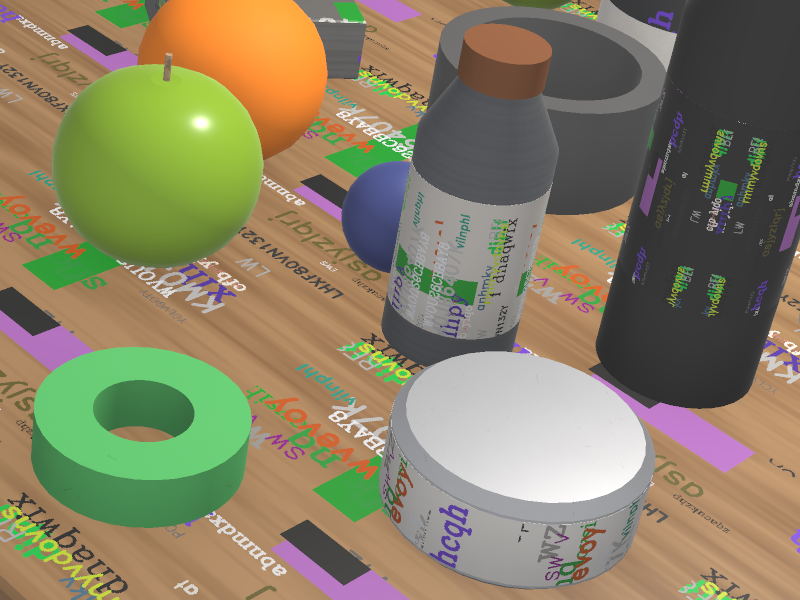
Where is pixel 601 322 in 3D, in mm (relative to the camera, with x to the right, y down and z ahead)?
(75, 8, 680)

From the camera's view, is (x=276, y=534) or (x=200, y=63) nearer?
(x=276, y=534)

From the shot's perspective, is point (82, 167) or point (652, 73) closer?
point (82, 167)

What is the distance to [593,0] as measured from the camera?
95.5 centimetres

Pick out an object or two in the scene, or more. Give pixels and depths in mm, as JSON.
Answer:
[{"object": "can", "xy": [515, 470], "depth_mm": 557}]

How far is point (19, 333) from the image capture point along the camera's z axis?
0.634 m

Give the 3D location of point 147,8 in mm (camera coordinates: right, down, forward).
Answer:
(-118, -136, 856)

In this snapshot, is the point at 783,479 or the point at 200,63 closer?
the point at 783,479

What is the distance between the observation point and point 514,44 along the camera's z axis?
2.007ft

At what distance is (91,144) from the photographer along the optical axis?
641mm

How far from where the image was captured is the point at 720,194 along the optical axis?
24.13 inches

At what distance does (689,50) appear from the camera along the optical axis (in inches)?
23.74

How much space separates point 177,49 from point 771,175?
241mm

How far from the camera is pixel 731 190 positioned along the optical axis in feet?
2.005

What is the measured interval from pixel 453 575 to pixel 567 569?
35 millimetres

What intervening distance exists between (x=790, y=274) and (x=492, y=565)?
0.253 meters

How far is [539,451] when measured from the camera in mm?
567

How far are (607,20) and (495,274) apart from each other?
0.867ft
